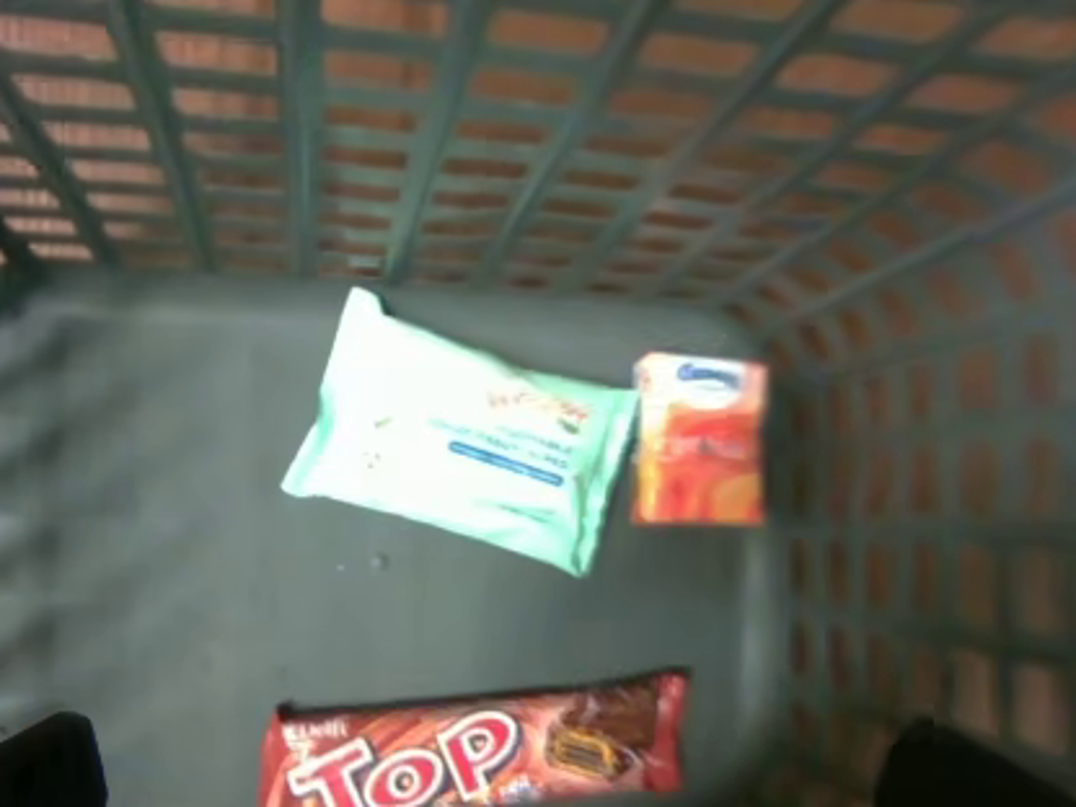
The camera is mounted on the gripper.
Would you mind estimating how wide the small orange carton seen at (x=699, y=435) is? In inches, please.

The small orange carton seen at (x=699, y=435) measures 2.1 in across.

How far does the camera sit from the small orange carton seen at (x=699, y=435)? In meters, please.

The depth of the small orange carton seen at (x=699, y=435) is 0.361 m.

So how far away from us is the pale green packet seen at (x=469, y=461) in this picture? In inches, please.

Seen from the camera, the pale green packet seen at (x=469, y=461) lies at a depth of 13.5 in.

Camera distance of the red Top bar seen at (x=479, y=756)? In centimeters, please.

From the lens, the red Top bar seen at (x=479, y=756) is about 33.9 cm away.

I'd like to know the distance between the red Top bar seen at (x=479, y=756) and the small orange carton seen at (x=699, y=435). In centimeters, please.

Taking depth into account, the red Top bar seen at (x=479, y=756) and the small orange carton seen at (x=699, y=435) are 16.2 cm apart.

